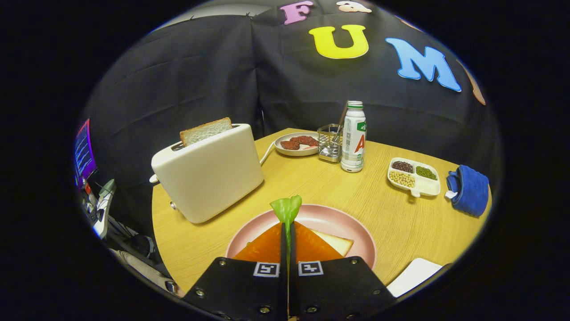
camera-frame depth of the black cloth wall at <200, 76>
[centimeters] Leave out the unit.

56.9

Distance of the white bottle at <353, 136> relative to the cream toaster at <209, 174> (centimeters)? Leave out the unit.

32.5

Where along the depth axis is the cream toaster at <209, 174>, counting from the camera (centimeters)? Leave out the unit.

23.9

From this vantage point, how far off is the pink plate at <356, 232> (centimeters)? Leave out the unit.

18.3

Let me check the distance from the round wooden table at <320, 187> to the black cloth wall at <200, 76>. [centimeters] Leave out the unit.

92.8

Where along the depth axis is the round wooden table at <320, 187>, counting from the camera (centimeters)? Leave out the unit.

33.3

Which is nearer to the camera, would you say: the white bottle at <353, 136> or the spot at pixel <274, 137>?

white bottle at <353, 136>

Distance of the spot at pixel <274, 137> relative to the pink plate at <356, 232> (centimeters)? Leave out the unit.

62.3

